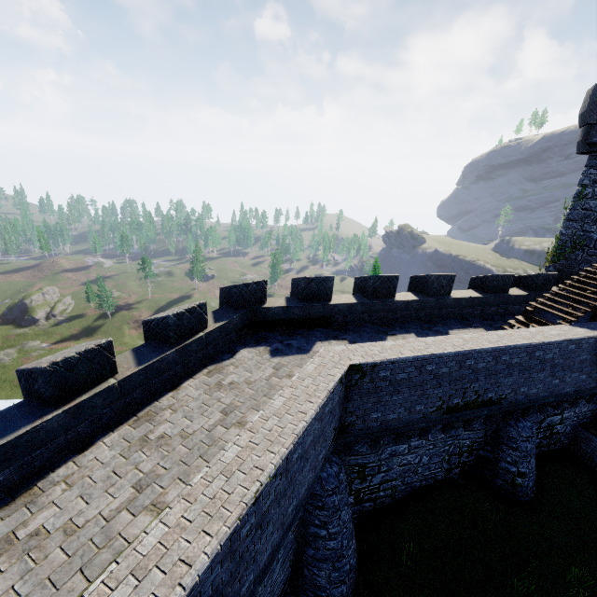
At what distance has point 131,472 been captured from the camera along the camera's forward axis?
5770 millimetres

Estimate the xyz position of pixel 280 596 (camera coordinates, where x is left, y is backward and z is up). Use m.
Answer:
(0.56, -9.26, -9.24)

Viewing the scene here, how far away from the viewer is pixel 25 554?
14.6 feet

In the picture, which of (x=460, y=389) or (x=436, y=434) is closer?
(x=460, y=389)

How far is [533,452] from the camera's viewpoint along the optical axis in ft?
38.6

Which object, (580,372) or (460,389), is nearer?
(460,389)

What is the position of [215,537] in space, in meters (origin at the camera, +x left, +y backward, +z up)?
(1.09, -3.92, -3.15)

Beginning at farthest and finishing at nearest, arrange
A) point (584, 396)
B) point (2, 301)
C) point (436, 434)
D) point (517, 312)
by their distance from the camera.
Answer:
1. point (2, 301)
2. point (517, 312)
3. point (584, 396)
4. point (436, 434)

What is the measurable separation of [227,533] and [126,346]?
68557mm

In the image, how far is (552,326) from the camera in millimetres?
11344

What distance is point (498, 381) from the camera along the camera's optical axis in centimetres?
1016

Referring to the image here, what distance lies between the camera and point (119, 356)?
7.48 metres

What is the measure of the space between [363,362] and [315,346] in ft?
9.35

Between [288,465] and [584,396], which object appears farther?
[584,396]

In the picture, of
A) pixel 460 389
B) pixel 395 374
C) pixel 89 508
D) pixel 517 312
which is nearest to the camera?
pixel 89 508

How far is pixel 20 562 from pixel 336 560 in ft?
27.5

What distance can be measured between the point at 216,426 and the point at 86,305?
85812 millimetres

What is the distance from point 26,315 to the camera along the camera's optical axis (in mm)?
64000

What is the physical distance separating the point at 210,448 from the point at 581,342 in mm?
12974

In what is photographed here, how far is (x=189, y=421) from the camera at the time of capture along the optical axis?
7.09m

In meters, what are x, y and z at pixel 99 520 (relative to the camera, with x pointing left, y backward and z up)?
(3.30, -4.95, -3.67)

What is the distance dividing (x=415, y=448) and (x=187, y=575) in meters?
9.67

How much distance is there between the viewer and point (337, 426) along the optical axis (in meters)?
8.36
